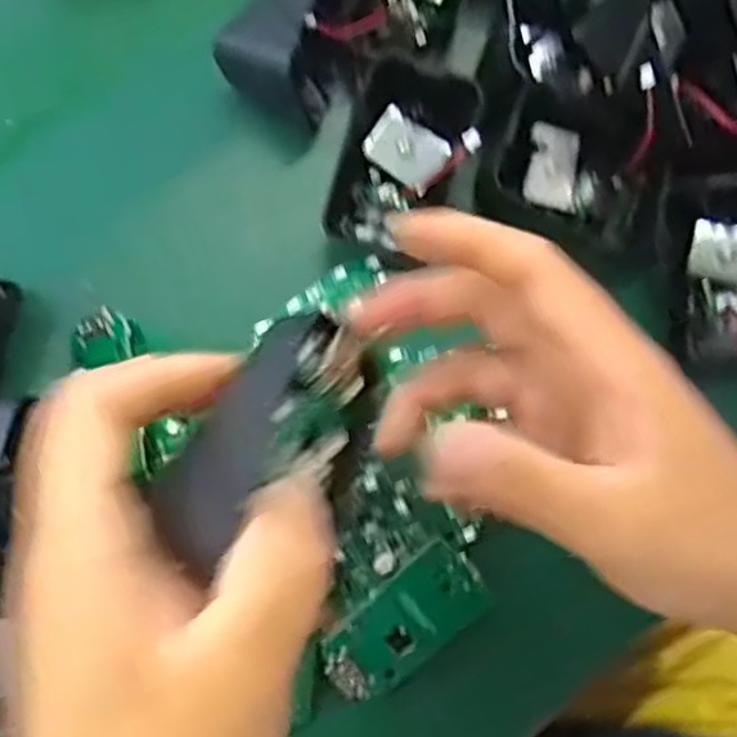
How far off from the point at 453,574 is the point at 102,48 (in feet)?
0.928

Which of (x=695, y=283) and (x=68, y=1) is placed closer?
(x=695, y=283)

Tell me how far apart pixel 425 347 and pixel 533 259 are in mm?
104

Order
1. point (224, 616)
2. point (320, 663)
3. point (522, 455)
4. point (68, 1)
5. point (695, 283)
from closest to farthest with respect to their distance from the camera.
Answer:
point (224, 616)
point (522, 455)
point (320, 663)
point (695, 283)
point (68, 1)

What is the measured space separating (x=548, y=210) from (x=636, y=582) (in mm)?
152

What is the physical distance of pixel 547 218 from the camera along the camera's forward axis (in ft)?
1.068

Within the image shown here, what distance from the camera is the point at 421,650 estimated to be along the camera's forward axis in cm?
30.7

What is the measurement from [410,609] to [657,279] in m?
0.157

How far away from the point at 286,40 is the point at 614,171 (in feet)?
0.439

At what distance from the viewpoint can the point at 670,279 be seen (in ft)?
1.105

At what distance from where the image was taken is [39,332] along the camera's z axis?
33.0cm

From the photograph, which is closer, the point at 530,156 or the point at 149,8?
the point at 530,156

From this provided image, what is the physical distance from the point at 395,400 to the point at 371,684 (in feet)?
0.354

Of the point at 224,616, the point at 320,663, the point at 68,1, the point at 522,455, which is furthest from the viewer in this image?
the point at 68,1

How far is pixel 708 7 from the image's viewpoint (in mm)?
323

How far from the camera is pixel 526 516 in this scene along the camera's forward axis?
0.733 feet

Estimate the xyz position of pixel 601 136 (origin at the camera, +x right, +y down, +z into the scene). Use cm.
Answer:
(8.8, -8.8, 33.5)

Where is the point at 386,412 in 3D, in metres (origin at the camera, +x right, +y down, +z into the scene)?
(0.005, 0.014, 0.271)

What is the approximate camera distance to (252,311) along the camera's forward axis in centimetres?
37.9

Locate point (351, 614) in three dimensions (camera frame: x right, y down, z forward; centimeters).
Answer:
(-0.6, 8.9, 30.8)

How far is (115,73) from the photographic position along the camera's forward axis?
0.402 meters

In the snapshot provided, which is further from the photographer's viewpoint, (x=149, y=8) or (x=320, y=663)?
(x=149, y=8)

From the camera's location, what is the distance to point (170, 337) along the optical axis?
1.232ft
